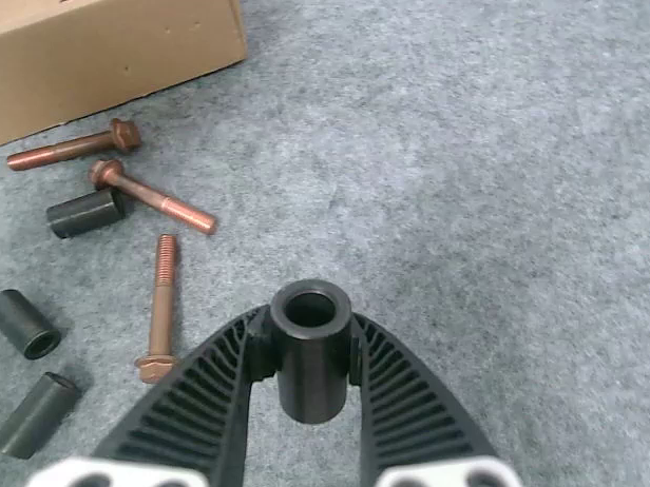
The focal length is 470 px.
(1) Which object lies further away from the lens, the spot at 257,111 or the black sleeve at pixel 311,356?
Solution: The spot at 257,111.
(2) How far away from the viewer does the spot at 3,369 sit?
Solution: 23.5 cm.
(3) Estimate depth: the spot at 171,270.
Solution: 24.2 cm.
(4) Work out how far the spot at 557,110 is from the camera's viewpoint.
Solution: 27.1 cm.
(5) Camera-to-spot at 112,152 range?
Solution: 28.0 cm.
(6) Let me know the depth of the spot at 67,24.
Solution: 23.6 cm.
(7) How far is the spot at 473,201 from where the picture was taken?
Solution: 25.2 cm.
